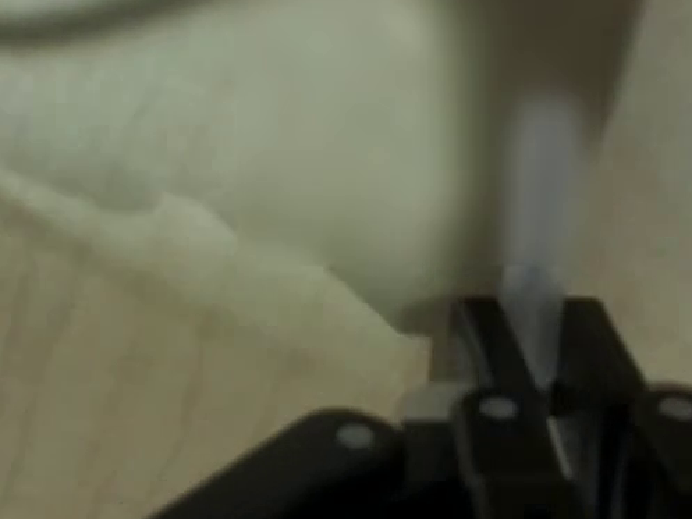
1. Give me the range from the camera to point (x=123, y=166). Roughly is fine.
Approximately 175 millimetres.
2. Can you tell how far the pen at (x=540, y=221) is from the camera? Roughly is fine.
Approximately 174 millimetres.
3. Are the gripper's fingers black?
Yes, the gripper's fingers are black.
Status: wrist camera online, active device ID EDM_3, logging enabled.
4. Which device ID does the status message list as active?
EDM_3
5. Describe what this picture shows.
A blurry close-up shows black gripper fingers around a pale, slender object, with a light wood-look surface and a whitish area with an uneven edge behind them.
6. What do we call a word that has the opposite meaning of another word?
A word with the opposite meaning is called an antonym.
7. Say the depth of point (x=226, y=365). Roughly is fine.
Approximately 194 millimetres.
